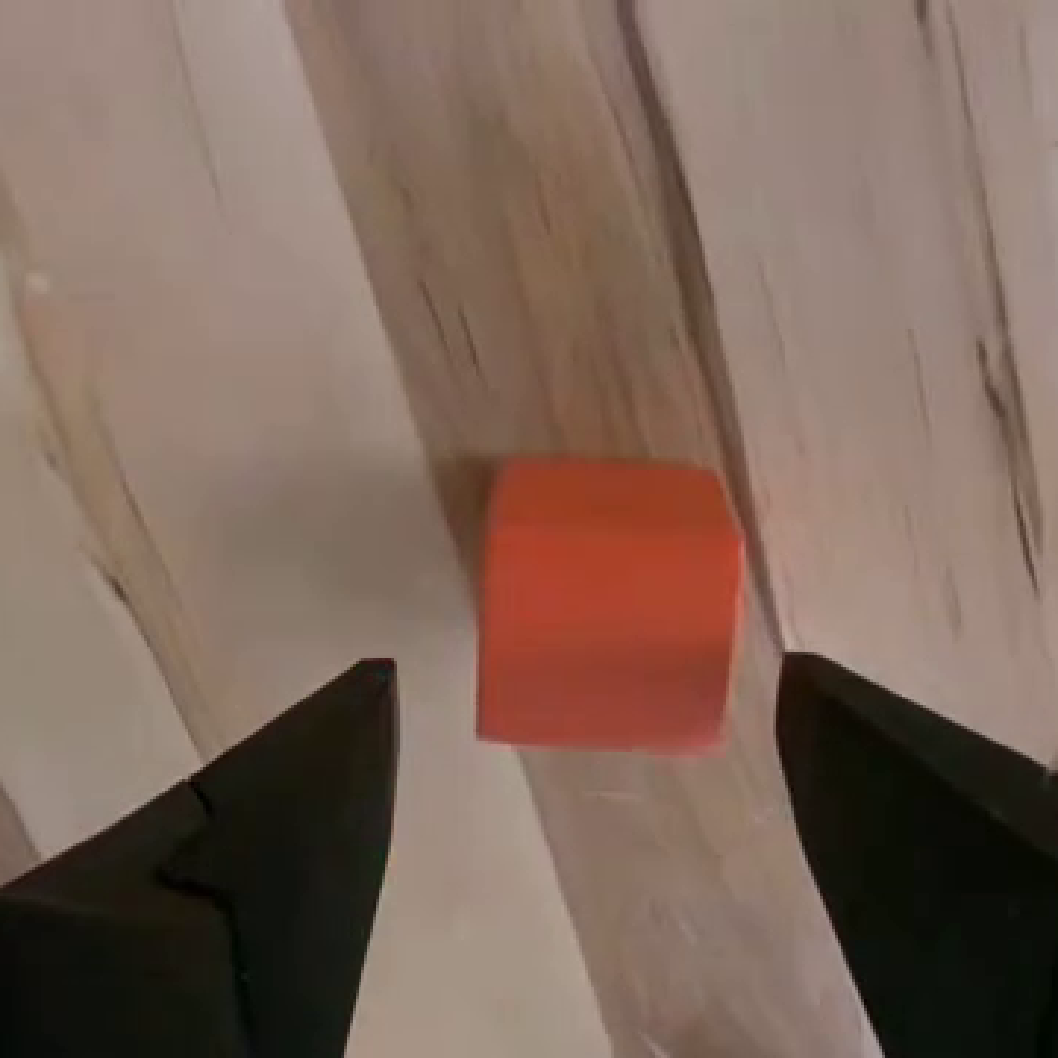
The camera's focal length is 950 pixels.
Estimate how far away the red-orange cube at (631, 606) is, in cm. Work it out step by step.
Real size ≈ 3.0 cm
Endpoints: (480, 599), (738, 611)
Size in pixels = √((738 - 480)² + (611 - 599)²) = 258 px
Distance = focal length · real size / size in pixels = 950 · 3.0 / 258 = 11.0 cm
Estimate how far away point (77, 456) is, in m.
0.140
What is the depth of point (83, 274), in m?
0.131
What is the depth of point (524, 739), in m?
0.116
